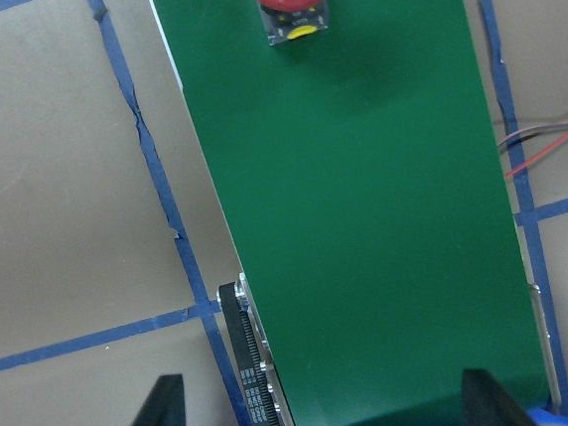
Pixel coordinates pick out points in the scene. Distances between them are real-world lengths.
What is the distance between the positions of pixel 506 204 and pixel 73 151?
27.5 centimetres

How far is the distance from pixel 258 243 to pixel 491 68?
0.631ft

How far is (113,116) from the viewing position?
0.313 metres

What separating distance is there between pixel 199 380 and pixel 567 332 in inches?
10.79

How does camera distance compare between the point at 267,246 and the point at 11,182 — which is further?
the point at 11,182

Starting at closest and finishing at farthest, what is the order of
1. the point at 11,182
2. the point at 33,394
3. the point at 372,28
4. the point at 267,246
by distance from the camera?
the point at 372,28
the point at 267,246
the point at 11,182
the point at 33,394

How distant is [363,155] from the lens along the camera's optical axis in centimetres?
24.4

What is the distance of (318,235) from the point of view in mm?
252

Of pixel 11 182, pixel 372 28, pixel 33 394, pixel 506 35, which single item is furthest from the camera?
pixel 33 394

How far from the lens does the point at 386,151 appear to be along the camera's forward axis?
243 mm

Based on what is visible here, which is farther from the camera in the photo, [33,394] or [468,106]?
[33,394]

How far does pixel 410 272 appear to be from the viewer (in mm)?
255

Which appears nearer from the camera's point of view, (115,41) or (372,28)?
(372,28)

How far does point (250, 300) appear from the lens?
10.28 inches

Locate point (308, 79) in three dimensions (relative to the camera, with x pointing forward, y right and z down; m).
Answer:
(0.238, 0.012, -0.068)

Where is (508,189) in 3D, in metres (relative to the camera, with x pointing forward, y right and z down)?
(0.315, 0.154, -0.016)

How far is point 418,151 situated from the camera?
242mm

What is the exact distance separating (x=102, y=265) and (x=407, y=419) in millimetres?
229

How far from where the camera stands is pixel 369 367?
26.5 cm

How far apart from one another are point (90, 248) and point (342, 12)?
0.760 feet

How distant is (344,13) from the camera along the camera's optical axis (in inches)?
9.13

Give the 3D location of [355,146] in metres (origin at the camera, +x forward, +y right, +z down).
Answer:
(0.243, 0.038, -0.035)

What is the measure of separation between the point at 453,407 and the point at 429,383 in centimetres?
2.1
